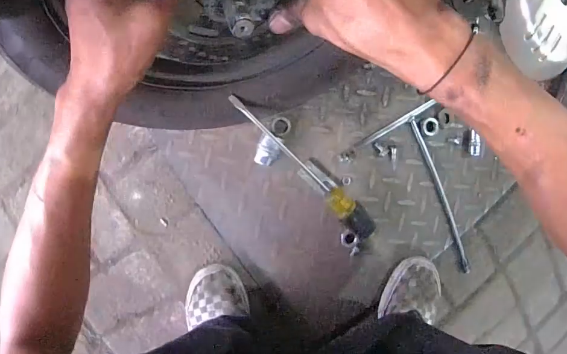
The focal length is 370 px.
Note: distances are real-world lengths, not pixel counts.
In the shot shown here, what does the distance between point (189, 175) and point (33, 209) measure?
31.9cm

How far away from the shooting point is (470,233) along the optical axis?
1.842 ft

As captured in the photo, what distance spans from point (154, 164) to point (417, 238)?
428mm

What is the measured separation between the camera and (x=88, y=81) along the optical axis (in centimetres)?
20.1

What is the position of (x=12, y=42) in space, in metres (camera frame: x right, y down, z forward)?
(-0.243, -0.114, 0.253)

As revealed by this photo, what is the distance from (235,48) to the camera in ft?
1.080

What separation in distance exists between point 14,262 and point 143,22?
0.219 meters

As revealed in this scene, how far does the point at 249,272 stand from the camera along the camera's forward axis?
0.561 metres

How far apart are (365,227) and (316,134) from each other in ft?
0.505

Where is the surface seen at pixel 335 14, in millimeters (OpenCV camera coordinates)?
(35, -97, 212)

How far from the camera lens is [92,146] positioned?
0.226m

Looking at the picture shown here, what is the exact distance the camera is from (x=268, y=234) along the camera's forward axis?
55.5 cm

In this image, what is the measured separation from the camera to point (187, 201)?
1.821ft

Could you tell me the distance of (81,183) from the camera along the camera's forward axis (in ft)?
0.768

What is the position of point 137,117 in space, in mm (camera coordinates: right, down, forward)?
(-170, -67, 406)

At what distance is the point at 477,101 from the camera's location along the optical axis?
19.8cm
